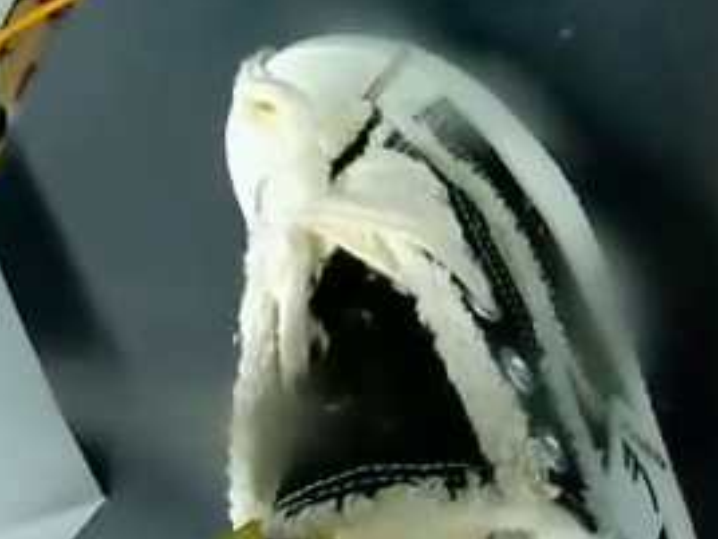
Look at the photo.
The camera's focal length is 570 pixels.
(1) What's the depth of the spot at pixel (282,100) in this frame?
Solution: I'd estimate 5.8 inches.
(2) is the spot at pixel (172,38) further away than 6 inches from cam
Reply YES or NO.
Solution: YES
(3) What's the range from the camera to the spot at pixel (266,84)?
Solution: I'd estimate 5.9 inches.
(4) distance camera the spot at pixel (49,400)
Solution: 13.0 inches or so.
(5) Estimate the camera's range to the spot at pixel (49,63).
Solution: Looks like 13.7 inches.
(6) Is the spot at pixel (652,363) farther from the camera than the spot at pixel (505,92), or is it the other way around?
Solution: The spot at pixel (505,92), I'd say.
(7) How far would I have to move to get from the spot at pixel (49,63) to the spot at pixel (505,92) in a straight line?
Solution: Approximately 12.8 inches.
